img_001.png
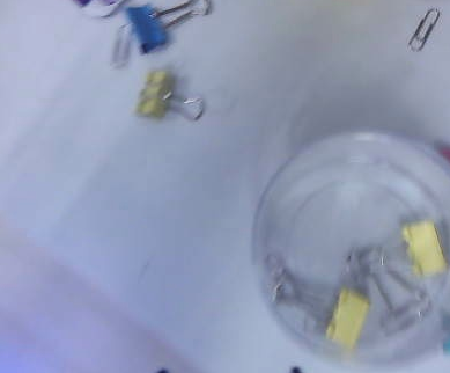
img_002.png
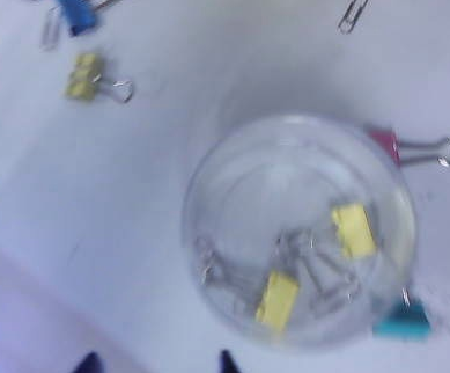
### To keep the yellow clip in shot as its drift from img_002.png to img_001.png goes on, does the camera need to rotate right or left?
Right.

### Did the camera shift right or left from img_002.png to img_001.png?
Left.

